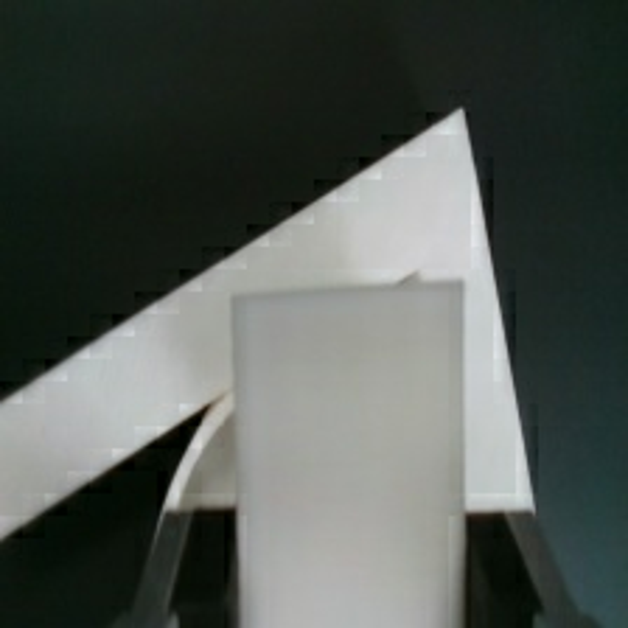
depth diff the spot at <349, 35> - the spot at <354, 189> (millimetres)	27
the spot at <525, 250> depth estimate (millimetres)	158
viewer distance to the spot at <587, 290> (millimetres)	160
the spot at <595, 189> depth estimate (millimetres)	158
